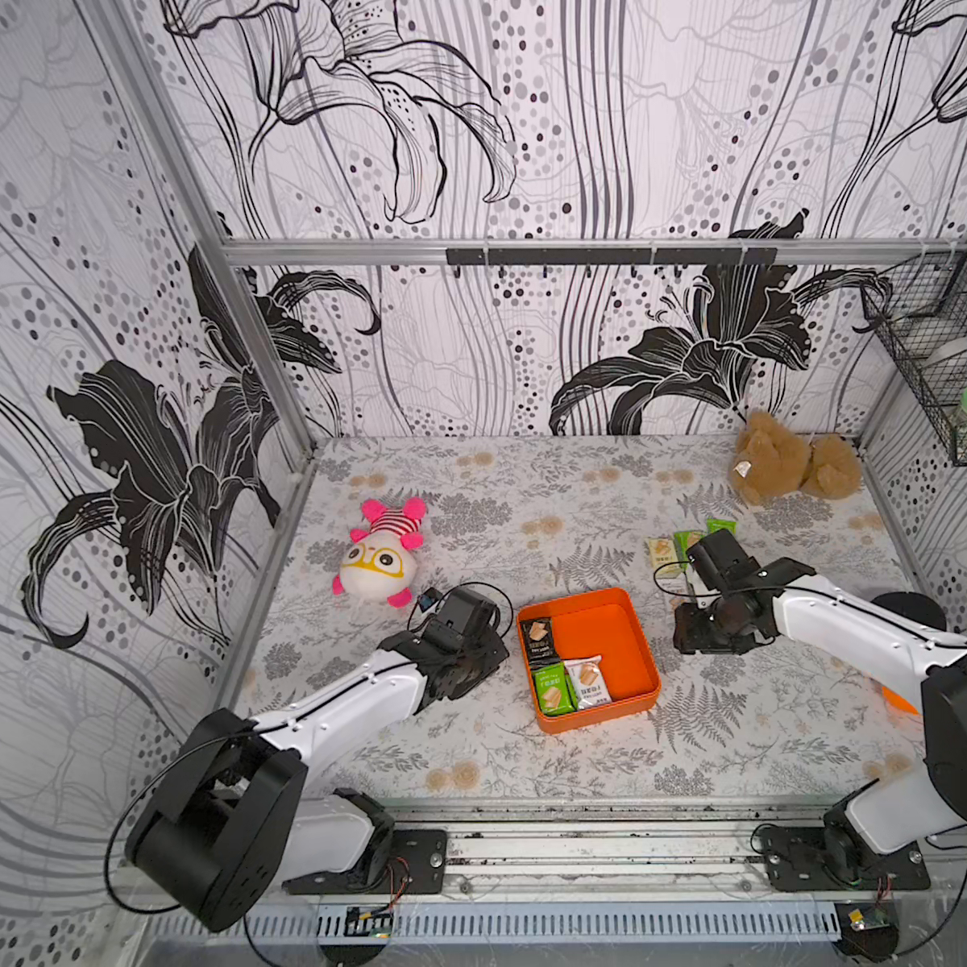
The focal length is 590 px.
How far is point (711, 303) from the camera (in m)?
1.041
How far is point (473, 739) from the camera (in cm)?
85.7
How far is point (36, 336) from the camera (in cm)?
62.4
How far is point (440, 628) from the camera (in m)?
0.692
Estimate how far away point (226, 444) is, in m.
0.991
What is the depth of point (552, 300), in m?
1.034
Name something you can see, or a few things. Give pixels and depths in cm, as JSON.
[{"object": "orange storage box", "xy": [592, 658], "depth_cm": 90.3}, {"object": "green cookie packet", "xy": [557, 695], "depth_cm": 86.1}, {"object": "brown teddy bear", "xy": [770, 461], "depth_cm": 107.0}, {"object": "pink white plush toy", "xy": [379, 562], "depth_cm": 96.0}, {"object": "white cable duct", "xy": [276, 923], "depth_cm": 71.8}]
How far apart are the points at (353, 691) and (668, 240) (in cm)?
80.7
